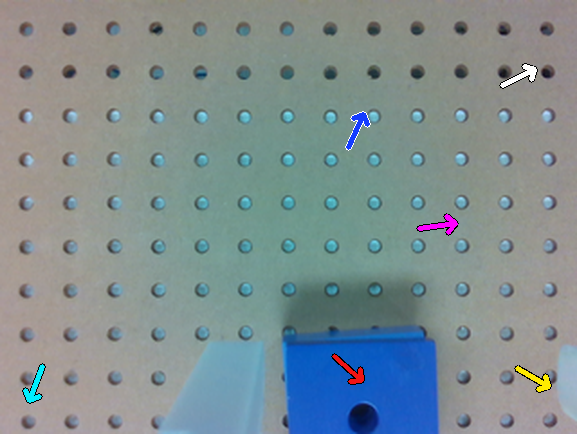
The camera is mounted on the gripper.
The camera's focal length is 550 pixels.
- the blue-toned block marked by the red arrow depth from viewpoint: 296 mm.
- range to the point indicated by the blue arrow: 326 mm.
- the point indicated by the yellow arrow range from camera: 325 mm.
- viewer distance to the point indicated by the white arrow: 326 mm.
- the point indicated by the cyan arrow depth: 326 mm.
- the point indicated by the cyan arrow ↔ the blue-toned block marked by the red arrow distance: 194 mm.
